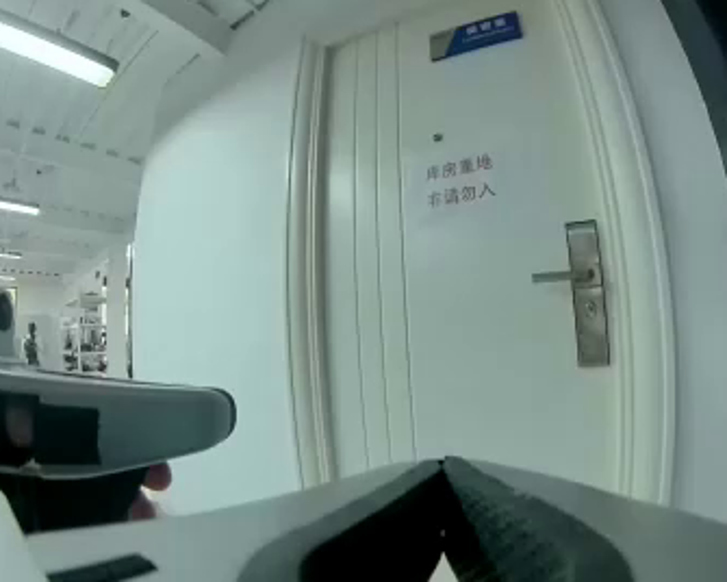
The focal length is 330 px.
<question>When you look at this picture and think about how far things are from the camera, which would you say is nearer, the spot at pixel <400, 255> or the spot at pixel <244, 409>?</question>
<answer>spot at pixel <400, 255></answer>
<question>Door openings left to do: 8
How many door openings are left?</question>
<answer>8 door openings</answer>
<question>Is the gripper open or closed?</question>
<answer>The gripper is closed, with its tips together.</answer>
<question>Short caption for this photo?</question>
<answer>Gripper facing a closed white door</answer>
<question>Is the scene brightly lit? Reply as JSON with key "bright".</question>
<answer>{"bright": true}</answer>
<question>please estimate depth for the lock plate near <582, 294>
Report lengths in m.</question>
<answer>0.610</answer>
